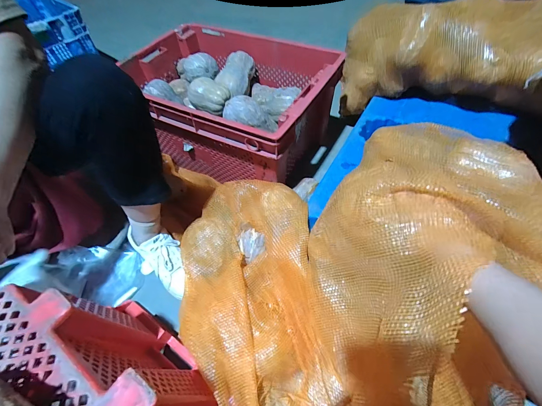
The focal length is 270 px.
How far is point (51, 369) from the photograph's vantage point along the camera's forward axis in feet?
1.100

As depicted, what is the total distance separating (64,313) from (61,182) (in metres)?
0.391

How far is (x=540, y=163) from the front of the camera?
0.733 meters

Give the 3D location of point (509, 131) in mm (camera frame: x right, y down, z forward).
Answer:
(702, -210, 798)

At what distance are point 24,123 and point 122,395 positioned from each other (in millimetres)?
452

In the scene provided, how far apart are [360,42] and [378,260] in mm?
808

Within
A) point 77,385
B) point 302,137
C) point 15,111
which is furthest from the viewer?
point 302,137

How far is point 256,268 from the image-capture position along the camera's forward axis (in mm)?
640

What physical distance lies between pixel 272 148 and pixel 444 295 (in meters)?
0.431

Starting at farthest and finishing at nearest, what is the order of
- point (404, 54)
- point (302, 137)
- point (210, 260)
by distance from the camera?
point (302, 137) → point (404, 54) → point (210, 260)

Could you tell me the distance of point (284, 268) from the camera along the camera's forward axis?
0.570m

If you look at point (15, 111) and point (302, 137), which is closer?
point (15, 111)

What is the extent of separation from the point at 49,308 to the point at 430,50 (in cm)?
100.7

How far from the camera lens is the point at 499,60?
71.3cm

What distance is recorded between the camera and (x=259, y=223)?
670mm

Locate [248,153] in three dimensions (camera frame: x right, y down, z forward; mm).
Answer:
(-58, -125, 690)

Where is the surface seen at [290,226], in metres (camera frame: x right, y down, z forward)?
(0.043, 0.052, 0.597)

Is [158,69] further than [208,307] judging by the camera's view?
Yes

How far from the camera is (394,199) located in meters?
0.427

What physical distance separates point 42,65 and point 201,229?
0.427 metres

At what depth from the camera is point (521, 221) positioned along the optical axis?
447mm

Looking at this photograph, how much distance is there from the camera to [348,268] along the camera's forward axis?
472 millimetres

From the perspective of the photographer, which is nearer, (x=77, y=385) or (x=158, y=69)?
(x=77, y=385)
